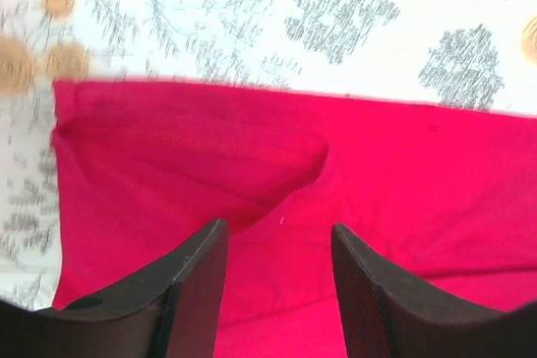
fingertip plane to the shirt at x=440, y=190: 8.7 cm
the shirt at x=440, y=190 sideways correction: Right 11.0 cm
